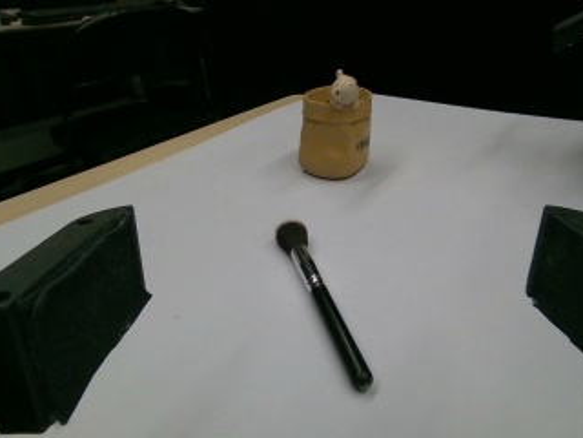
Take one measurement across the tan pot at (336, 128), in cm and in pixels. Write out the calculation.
Actual size ~ 7.2 cm
Edges: (300, 130), (369, 134)
Size in pixels = sqrt((369 - 300)**2 + (134 - 130)**2) = 69 px
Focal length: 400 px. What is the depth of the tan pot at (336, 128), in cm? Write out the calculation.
Depth = focal length * actual size / size in pixels = 400 * 7.2 / 69 = 41.7 cm
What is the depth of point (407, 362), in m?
0.22
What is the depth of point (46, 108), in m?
1.78
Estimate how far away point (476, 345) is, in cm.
22.9
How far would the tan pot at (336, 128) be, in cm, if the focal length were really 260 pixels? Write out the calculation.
Depth = focal length * actual size / size in pixels = 260 * 7.2 / 69 = 27.1 cm
